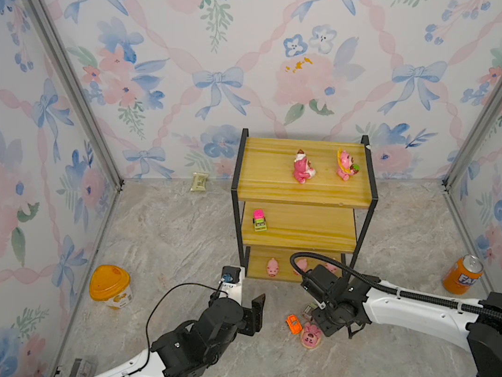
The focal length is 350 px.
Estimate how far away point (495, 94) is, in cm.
97.8
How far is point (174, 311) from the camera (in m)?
0.930
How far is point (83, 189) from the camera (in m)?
1.067
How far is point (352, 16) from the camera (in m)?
0.851
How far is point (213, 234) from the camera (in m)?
1.083
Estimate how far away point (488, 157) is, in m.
1.065
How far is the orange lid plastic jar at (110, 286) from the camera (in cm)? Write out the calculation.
Physical span: about 11.0 cm
Opposite edges: (110, 264), (110, 308)
Span in pixels = 308 - 264 = 44 px
Depth = focal length * physical span / span in pixels = 350 * 11.0 / 44 = 87.5 cm
